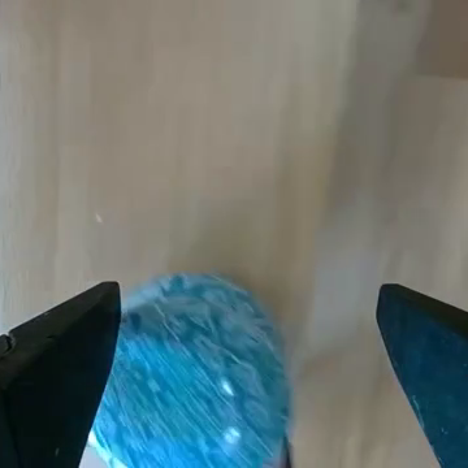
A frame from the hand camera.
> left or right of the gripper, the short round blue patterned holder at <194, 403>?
left
